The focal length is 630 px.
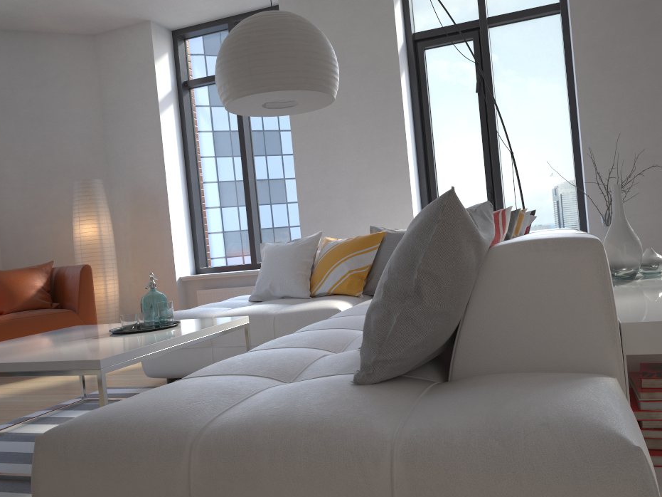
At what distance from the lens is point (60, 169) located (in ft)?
19.5

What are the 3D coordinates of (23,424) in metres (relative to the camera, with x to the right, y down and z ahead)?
(-1.53, 0.87, 3.12)

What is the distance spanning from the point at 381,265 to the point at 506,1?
2.73 m

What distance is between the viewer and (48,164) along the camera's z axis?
590cm

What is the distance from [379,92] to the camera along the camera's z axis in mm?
5168

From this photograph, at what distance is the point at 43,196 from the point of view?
5.87 m

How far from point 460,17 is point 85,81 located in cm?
354

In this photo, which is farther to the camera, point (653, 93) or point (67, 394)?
point (653, 93)

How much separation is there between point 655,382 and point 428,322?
0.79m

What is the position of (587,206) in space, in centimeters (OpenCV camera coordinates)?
(189, -31, 466)

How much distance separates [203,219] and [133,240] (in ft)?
2.30

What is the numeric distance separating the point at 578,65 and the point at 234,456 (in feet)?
14.2

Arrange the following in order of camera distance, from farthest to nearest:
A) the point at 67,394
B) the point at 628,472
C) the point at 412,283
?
the point at 67,394, the point at 412,283, the point at 628,472

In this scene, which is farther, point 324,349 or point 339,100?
point 339,100

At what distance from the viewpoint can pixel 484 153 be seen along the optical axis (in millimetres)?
5304

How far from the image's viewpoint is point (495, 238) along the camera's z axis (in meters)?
1.96

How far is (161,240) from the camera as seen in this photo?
5940 millimetres

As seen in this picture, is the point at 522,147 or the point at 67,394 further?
the point at 522,147

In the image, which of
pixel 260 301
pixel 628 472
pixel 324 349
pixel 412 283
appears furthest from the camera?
pixel 260 301

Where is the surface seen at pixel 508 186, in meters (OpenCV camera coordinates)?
(1.49, -0.52, 5.29)

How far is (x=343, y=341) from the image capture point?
2.20 meters

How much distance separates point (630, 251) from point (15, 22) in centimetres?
546

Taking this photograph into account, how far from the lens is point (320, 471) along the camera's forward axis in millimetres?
1137
